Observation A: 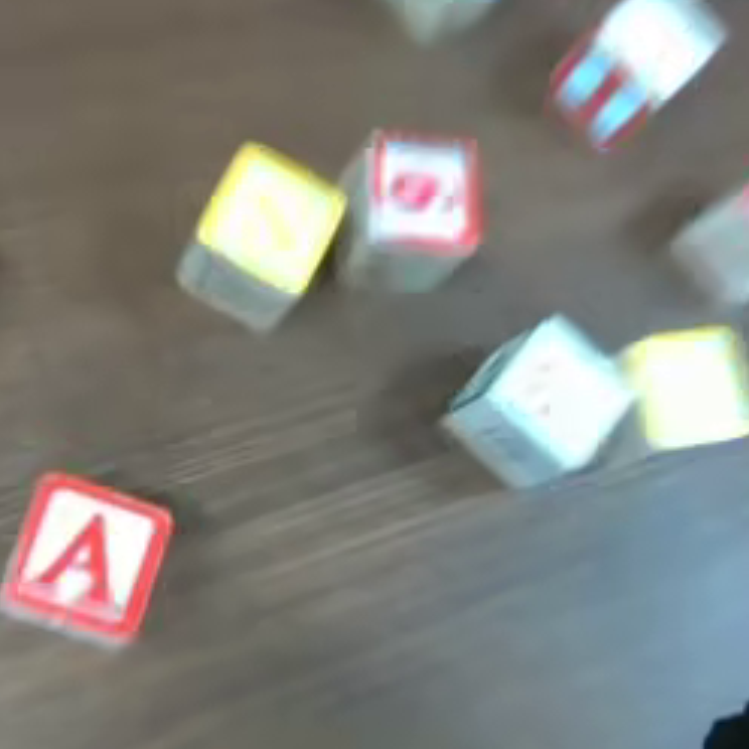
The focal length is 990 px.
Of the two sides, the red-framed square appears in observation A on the left.
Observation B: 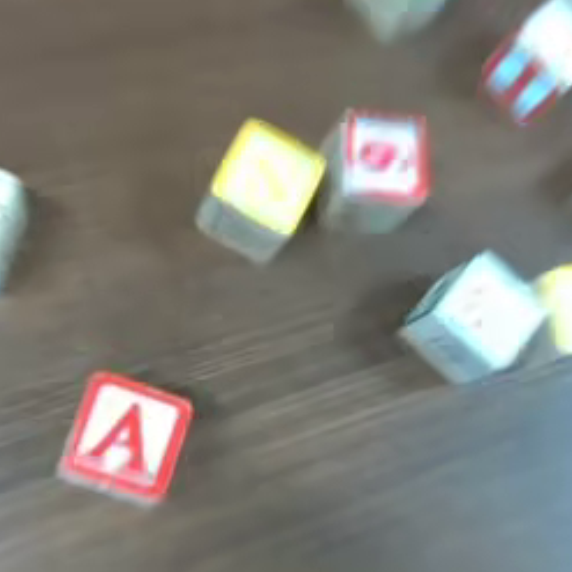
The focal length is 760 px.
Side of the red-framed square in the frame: left.
